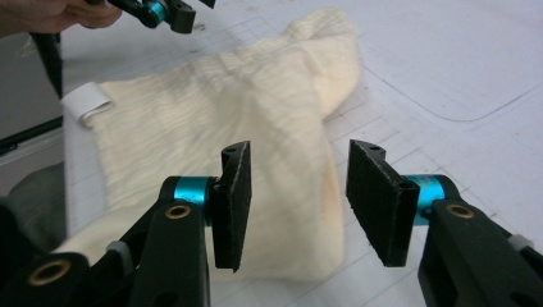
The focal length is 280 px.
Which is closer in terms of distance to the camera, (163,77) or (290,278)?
(290,278)

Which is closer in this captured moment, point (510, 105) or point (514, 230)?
point (514, 230)

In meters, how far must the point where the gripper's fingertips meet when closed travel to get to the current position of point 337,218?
0.074

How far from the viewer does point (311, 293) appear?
0.483ft

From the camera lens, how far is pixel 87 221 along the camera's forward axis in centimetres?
19.4

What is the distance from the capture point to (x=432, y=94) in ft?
0.741

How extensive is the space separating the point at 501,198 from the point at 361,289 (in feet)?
0.338

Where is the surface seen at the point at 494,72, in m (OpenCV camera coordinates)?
(0.188, -0.068, 0.232)

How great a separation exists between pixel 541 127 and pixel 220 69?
10.43 inches

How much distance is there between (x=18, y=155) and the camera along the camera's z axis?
3.780 feet

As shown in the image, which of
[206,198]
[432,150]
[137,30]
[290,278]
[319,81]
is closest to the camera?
[206,198]

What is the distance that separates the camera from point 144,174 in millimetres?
213

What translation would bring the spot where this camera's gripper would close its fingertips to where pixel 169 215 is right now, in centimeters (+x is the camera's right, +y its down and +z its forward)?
(-3.3, 0.8, -4.6)

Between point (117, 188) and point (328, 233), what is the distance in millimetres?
158

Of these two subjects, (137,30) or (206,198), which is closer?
(206,198)

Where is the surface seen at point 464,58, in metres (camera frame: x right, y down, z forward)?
(0.173, -0.085, 0.248)

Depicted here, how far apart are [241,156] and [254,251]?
92 mm

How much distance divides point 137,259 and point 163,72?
0.882 feet

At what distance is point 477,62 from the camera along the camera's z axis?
0.795ft

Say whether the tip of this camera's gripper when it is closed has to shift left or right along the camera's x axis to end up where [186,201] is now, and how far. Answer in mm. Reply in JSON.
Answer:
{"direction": "left", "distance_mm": 32}

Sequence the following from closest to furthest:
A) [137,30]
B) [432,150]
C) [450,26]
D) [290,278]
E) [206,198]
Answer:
[206,198] → [290,278] → [432,150] → [450,26] → [137,30]

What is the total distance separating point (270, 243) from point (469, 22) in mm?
298

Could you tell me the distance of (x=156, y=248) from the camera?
0.057 m

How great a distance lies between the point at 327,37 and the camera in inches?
9.71

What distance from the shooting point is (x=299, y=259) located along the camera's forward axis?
6.26 inches

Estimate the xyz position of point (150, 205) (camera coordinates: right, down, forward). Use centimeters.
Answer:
(-8.3, 3.6, 19.0)

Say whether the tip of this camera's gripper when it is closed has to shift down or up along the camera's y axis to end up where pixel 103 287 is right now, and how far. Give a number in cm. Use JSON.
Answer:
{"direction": "down", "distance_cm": 2.0}
